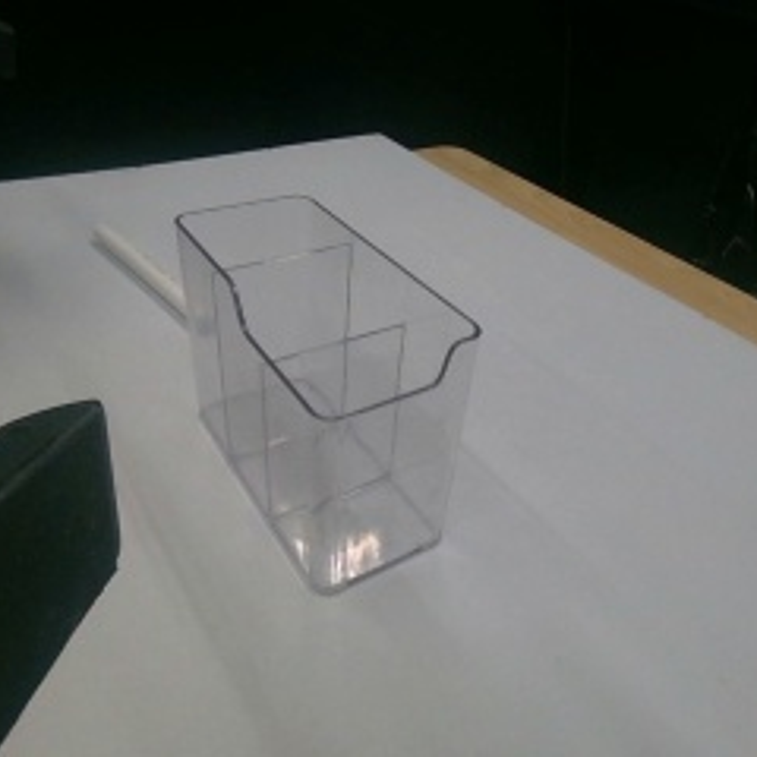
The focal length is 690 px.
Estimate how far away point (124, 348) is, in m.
0.375
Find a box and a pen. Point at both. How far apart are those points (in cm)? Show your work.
Box: at (329, 386), depth: about 28.7 cm
Pen: at (143, 266), depth: about 42.6 cm
Difference in the image plane: about 14.5 cm
Depth difference = 42.6 - 28.7 = 13.9 cm
Total distance = sqrt(difference in the image plane^2 + depth difference^2) = sqrt(14.5^2 + 13.9^2) = 20.1 cm
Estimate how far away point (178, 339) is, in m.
0.386
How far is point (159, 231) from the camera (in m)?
0.492
